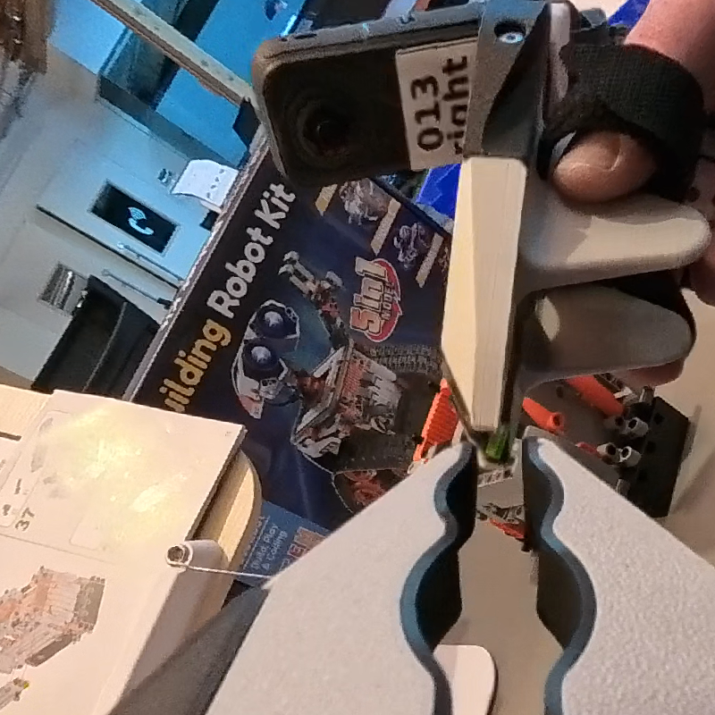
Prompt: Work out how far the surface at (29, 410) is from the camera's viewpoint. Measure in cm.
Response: 46.1 cm.

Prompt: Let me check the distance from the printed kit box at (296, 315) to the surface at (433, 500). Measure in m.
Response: 0.444 m.

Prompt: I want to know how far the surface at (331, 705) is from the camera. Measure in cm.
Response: 7.3 cm.

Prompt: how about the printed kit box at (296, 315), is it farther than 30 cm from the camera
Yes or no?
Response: Yes.

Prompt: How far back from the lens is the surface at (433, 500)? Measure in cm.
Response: 11.0 cm.

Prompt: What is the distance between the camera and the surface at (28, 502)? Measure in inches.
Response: 16.4 in.

